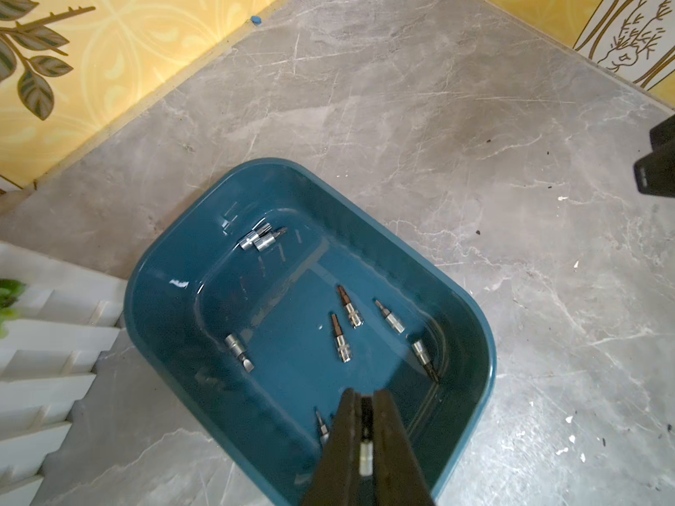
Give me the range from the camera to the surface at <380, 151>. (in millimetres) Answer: 307 mm
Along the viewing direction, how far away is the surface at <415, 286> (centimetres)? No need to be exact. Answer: 23 cm
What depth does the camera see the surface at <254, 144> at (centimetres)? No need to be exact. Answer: 32 cm
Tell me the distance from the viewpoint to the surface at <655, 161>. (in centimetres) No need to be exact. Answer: 11 cm
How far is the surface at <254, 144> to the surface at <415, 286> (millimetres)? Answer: 228 mm
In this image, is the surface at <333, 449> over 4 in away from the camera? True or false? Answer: false
